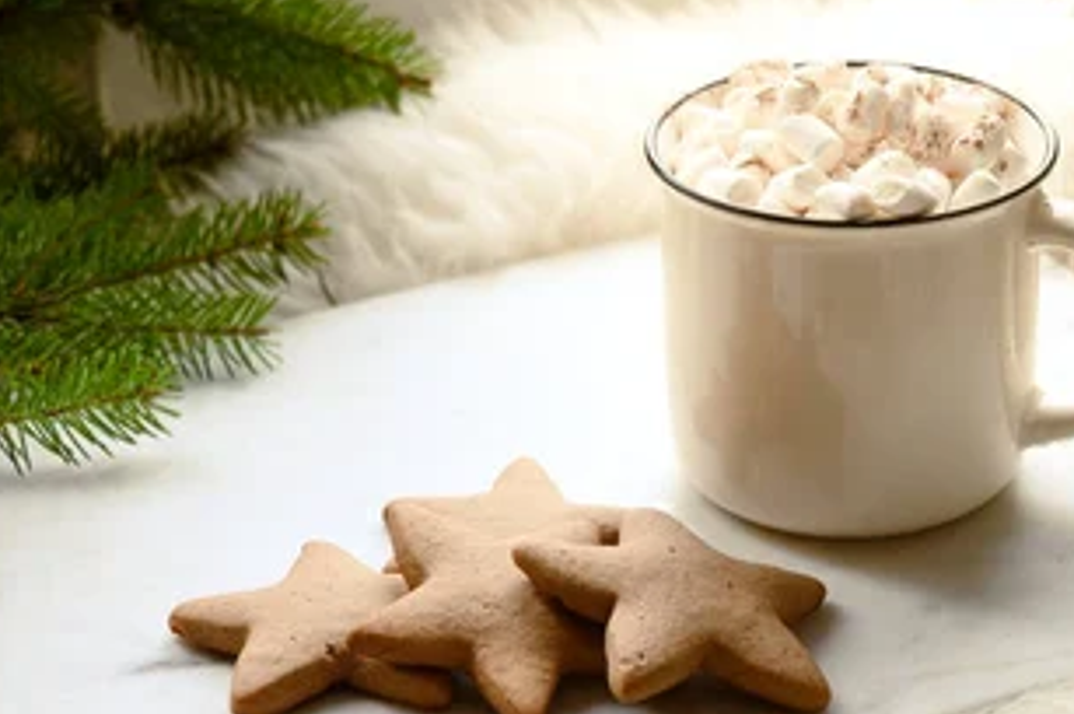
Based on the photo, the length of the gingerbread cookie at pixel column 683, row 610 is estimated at 0.073 m.
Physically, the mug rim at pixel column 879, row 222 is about 0.093 m in length.
